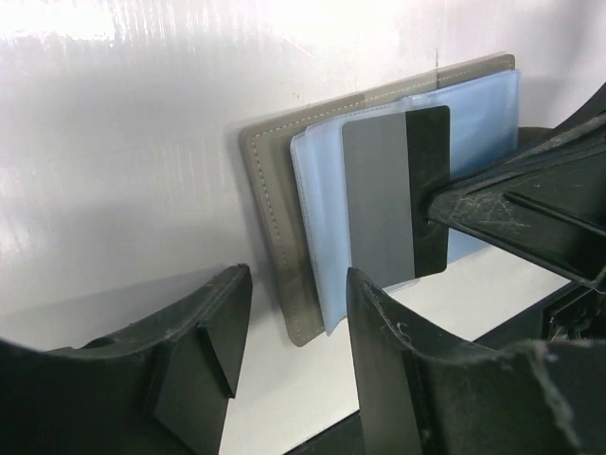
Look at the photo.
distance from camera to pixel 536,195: 16.5 cm
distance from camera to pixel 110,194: 11.9 cm
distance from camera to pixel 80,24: 10.2 cm
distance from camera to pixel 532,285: 29.5 cm
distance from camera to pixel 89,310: 12.6 cm
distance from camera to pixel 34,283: 11.5 cm
